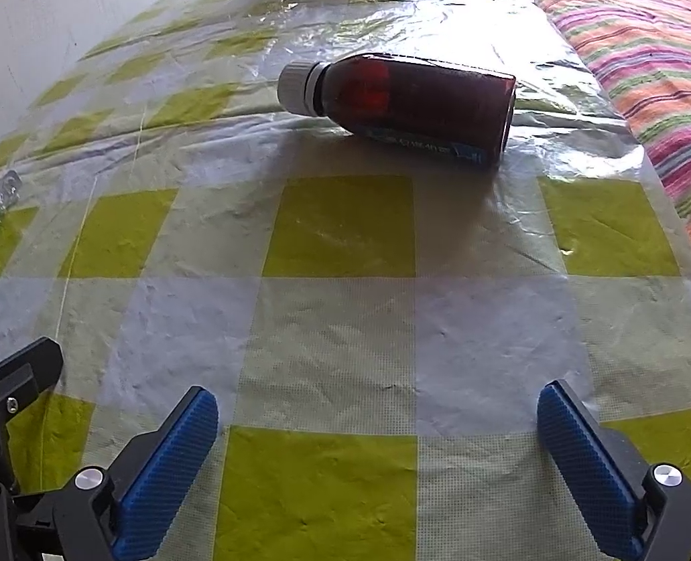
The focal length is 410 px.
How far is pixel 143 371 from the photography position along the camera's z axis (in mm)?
133

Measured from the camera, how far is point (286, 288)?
14.7 centimetres

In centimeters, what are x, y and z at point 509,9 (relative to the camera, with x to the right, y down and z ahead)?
(15.7, -27.0, 31.9)

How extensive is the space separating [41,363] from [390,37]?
30.7 cm

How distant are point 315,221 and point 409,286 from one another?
0.049m

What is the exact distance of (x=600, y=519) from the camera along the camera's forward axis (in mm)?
65

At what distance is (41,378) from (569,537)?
18.5 cm

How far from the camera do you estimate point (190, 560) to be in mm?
93

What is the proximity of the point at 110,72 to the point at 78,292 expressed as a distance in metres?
0.299

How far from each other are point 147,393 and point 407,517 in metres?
0.094

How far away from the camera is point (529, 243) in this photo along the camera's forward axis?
14.6cm

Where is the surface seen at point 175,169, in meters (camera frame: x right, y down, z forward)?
(-0.092, -0.059, 0.202)

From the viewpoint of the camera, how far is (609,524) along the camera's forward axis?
6.1 cm

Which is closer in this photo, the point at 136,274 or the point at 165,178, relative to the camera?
the point at 136,274

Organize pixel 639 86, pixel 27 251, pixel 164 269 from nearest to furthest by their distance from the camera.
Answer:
pixel 164 269
pixel 27 251
pixel 639 86

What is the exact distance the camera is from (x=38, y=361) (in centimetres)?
12.3

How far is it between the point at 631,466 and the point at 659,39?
1.430ft

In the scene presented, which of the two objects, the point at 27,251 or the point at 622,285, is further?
the point at 27,251

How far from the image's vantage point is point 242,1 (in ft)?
1.348

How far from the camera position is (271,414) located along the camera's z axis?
120 millimetres

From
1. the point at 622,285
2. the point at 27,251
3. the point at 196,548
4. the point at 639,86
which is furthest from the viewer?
the point at 639,86

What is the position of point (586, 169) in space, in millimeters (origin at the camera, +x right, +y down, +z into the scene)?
(115, -54, 168)

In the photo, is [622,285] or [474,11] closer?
[622,285]
